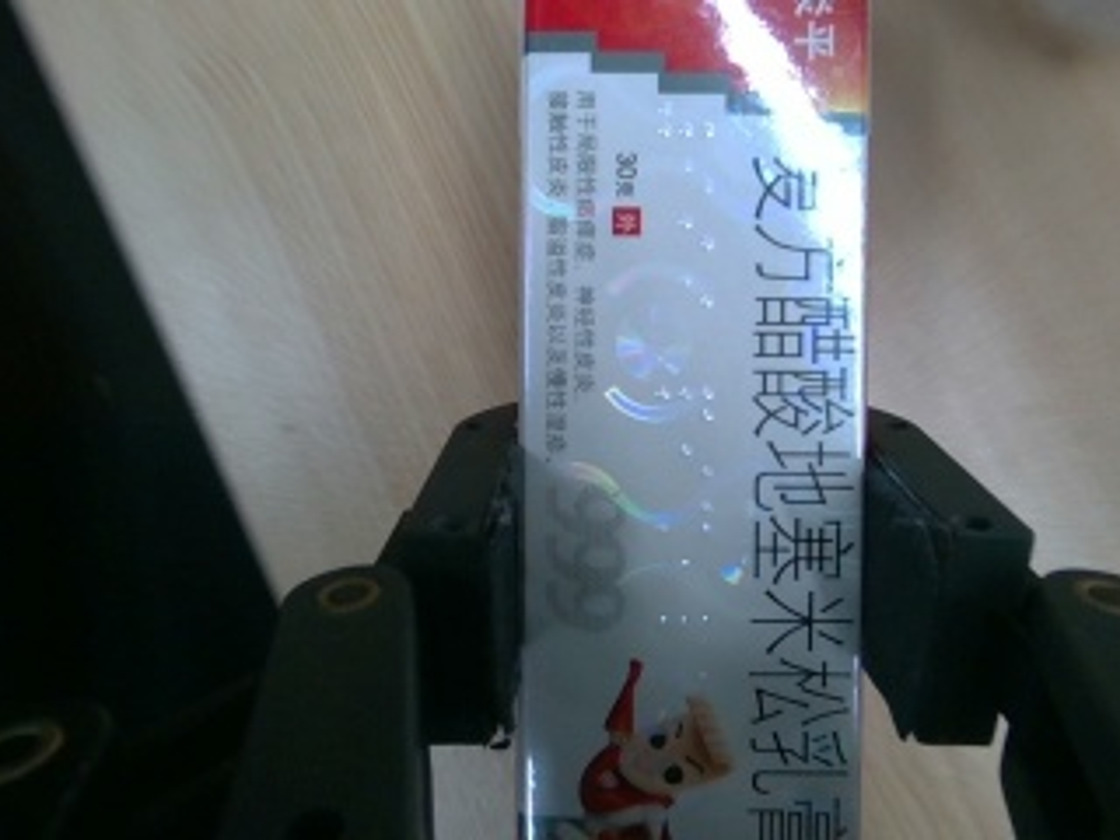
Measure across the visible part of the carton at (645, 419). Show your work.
True span ≈ 3.8 cm
Edge pixels: (519, 418), (862, 421)
Apparent span = √((862 - 519)² + (421 - 418)²) = 343 px
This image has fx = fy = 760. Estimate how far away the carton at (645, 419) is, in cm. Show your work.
Depth = focal length × true span / apparent span = 760 × 3.8 / 343 = 8.4 cm
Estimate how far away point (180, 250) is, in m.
0.13
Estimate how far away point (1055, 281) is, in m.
0.13
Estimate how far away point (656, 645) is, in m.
0.08
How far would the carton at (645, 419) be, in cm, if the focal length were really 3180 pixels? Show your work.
Depth = focal length × true span / apparent span = 3180 × 3.8 / 343 = 35.2 cm
